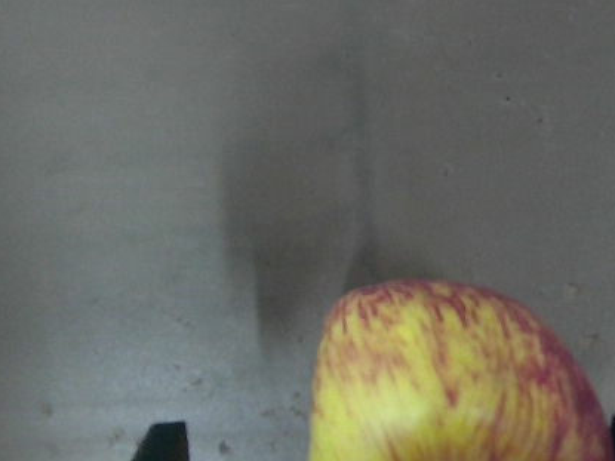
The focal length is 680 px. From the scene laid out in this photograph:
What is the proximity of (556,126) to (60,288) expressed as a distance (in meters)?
0.128

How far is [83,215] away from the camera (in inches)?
6.73

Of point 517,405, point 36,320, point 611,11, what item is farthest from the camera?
point 36,320

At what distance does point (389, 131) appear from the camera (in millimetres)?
163

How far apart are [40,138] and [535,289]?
0.414ft

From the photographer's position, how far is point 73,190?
0.170 meters

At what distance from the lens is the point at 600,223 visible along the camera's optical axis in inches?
6.43

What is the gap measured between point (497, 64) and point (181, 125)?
0.077 meters

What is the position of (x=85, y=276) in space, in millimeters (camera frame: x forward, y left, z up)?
(173, 55, -11)

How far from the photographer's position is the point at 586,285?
0.544ft

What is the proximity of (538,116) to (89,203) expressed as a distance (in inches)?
4.36

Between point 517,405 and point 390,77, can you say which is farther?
point 390,77

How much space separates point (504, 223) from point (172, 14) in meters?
0.094

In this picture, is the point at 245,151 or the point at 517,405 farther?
the point at 245,151

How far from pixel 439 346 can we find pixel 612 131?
8.1 centimetres

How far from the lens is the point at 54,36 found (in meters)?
0.165

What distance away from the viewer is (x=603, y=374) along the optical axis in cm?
16.9

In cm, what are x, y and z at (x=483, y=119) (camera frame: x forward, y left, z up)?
(16.1, -4.2, 2.7)

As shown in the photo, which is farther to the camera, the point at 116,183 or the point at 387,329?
the point at 116,183

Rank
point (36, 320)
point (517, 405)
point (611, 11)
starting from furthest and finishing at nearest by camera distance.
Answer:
point (36, 320)
point (611, 11)
point (517, 405)

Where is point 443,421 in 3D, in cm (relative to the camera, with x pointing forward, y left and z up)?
(10.8, -2.1, -3.0)

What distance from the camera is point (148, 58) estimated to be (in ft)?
0.538

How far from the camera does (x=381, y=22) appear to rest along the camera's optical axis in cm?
15.9
